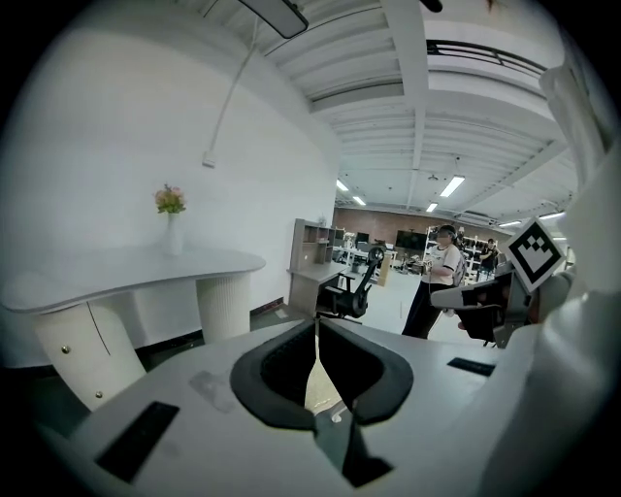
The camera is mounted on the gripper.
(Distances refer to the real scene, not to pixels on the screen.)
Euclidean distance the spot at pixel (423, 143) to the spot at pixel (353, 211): 11.6 ft
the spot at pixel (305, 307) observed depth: 5.3 ft
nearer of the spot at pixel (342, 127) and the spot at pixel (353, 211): the spot at pixel (342, 127)
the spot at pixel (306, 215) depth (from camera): 5.8 ft
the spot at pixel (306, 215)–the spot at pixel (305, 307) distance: 3.6 ft
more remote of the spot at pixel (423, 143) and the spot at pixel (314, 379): the spot at pixel (423, 143)
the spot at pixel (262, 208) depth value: 4.0 ft
